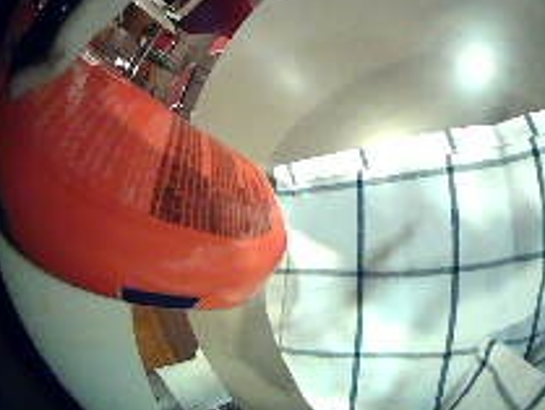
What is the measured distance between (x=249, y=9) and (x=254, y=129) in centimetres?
122.4

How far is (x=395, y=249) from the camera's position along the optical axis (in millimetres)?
98

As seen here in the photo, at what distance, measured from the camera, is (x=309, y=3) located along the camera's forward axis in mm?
180

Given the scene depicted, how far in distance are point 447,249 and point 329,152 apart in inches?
3.94

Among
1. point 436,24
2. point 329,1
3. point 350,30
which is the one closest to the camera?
point 436,24

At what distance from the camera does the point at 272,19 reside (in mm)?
221

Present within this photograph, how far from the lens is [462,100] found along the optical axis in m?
0.071

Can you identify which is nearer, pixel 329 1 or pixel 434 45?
pixel 434 45

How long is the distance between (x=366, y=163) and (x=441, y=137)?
50 millimetres

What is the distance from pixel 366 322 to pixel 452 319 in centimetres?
5.1

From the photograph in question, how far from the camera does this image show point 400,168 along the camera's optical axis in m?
0.096

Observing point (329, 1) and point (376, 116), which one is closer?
point (376, 116)

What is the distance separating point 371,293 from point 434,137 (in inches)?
4.02

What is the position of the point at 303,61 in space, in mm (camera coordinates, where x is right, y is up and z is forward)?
(23, 143, 164)

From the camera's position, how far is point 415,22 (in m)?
0.088

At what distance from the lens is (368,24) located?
118mm

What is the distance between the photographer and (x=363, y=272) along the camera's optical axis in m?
0.110

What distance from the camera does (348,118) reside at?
12.6cm

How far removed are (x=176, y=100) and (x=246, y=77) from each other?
5.165 ft

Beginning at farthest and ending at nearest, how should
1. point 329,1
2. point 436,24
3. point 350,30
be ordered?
1. point 329,1
2. point 350,30
3. point 436,24

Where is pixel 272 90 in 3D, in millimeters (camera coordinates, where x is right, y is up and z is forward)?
(-6, 117, 185)

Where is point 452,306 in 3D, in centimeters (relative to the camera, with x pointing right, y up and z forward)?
(8.9, -6.4, 7.4)
